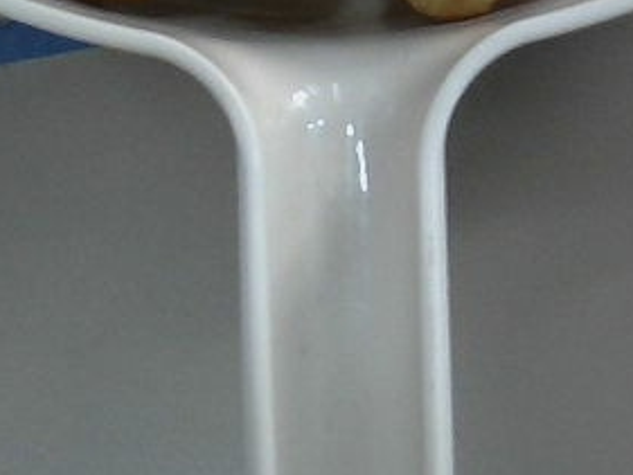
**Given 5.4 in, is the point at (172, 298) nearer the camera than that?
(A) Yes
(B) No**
B

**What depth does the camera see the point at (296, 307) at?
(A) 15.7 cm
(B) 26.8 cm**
A

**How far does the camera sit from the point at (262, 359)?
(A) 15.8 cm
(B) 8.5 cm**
A

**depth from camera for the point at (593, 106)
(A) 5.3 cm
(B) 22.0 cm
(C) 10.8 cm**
B

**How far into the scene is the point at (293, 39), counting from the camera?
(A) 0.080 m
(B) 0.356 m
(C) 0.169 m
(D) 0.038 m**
C

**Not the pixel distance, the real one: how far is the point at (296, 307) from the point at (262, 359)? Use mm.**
9 mm

